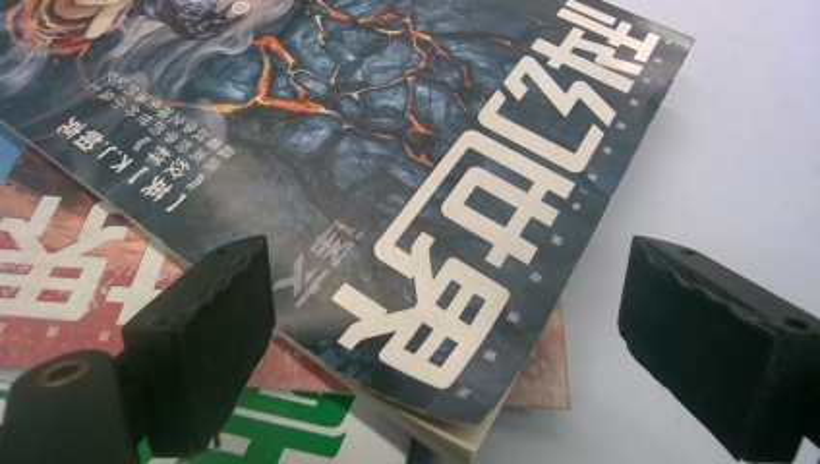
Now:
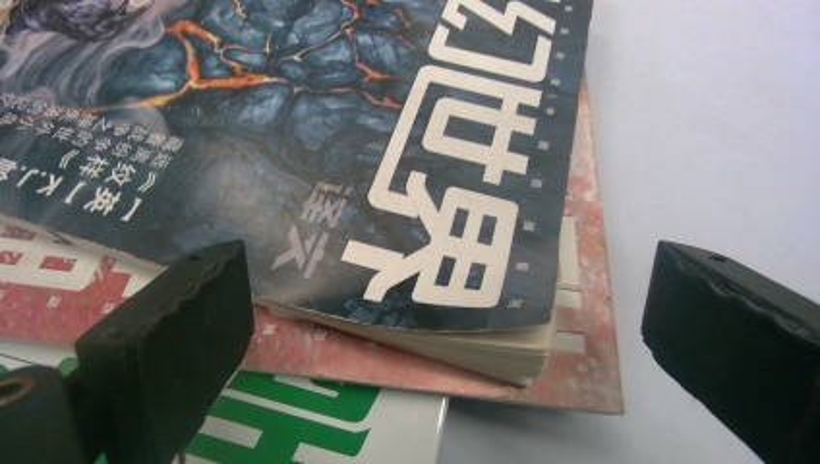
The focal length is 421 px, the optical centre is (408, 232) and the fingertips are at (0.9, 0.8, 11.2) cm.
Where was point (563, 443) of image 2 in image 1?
[526, 434]
